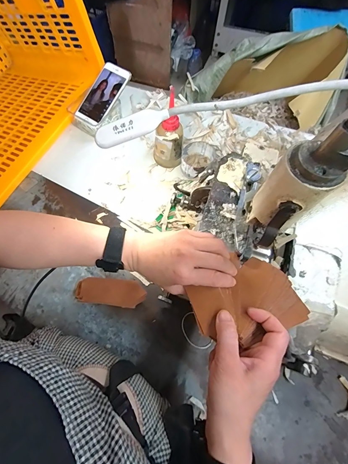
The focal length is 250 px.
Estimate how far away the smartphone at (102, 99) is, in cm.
60.6
